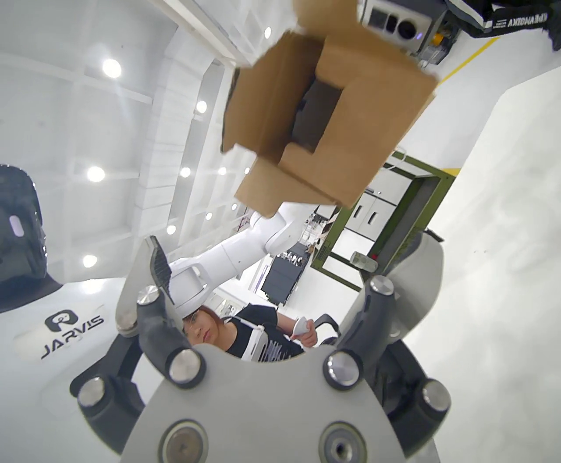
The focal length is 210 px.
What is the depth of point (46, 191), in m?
2.816
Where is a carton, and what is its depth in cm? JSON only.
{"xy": [380, 92], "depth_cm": 10.3}
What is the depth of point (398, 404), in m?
0.062
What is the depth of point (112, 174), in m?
3.544
